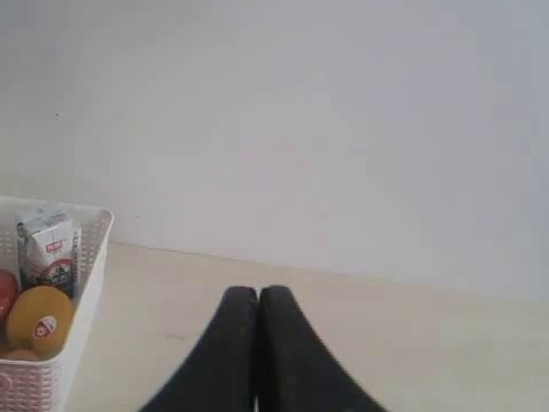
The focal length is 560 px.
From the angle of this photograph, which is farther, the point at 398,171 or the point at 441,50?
the point at 398,171

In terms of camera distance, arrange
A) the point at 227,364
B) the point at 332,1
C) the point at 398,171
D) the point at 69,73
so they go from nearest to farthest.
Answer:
the point at 227,364 → the point at 332,1 → the point at 69,73 → the point at 398,171

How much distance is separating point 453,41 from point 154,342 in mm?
424

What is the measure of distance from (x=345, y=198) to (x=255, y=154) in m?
0.117

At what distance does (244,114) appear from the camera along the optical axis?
600 millimetres

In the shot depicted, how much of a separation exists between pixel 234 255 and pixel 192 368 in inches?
24.66

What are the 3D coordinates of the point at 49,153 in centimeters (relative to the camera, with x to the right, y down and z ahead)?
(-25.9, -6.0, 63.9)

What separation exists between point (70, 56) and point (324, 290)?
39.2 centimetres

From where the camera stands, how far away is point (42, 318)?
515 mm

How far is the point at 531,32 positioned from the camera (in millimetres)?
544

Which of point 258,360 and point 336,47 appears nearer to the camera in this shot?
point 258,360

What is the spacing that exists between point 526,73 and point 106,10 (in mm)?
422

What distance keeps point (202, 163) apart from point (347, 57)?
20.0cm

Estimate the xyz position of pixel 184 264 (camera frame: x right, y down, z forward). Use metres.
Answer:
(-0.111, 0.071, 0.692)

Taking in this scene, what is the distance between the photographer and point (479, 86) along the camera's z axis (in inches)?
22.62

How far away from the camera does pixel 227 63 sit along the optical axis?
1.869ft

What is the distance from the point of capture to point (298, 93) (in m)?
0.585

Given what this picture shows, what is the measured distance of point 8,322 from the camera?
1.693 feet

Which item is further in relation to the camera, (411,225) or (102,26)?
(411,225)

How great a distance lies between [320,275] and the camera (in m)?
0.711

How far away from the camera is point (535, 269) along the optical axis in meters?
0.700

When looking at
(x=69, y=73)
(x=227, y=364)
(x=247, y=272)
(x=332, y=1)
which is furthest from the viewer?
(x=247, y=272)

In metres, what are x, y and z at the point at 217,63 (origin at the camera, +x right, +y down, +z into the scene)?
(-0.059, -0.147, 0.570)
